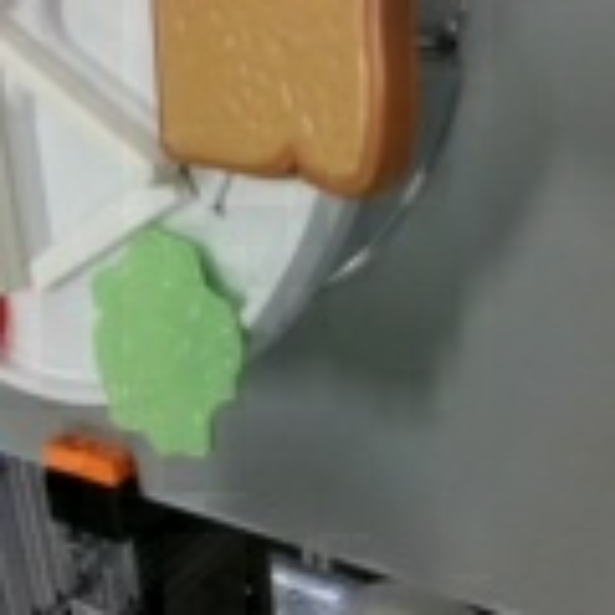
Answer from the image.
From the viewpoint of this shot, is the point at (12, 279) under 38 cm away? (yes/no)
yes
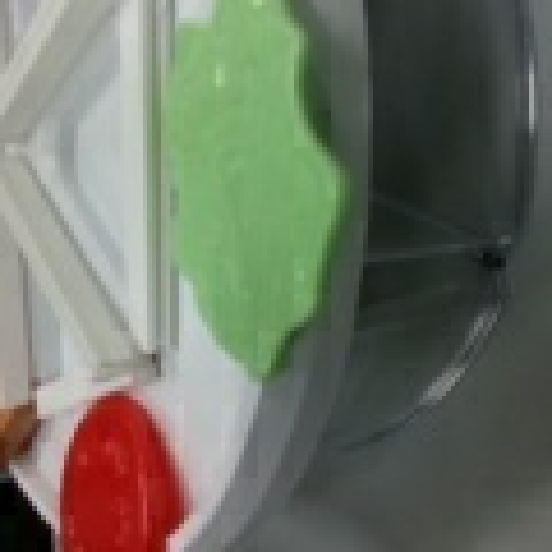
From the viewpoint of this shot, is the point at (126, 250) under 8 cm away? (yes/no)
no
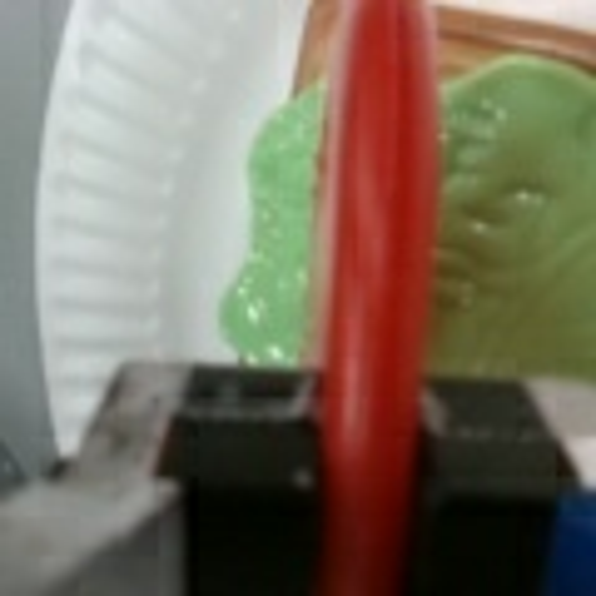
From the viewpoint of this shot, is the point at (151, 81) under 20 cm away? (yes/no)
yes
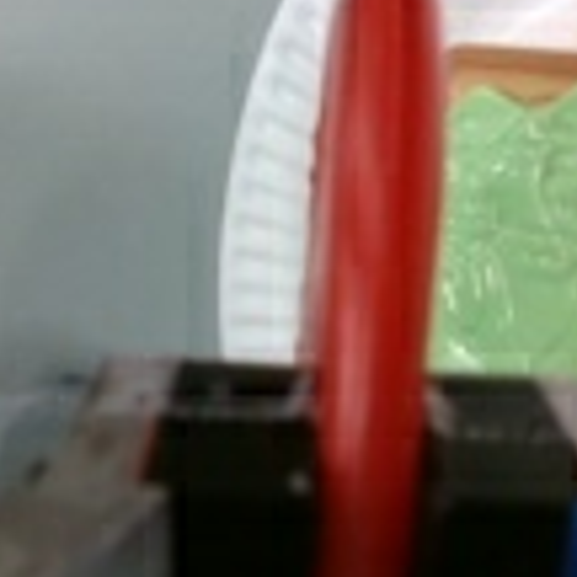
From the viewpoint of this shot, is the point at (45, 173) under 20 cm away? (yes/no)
no
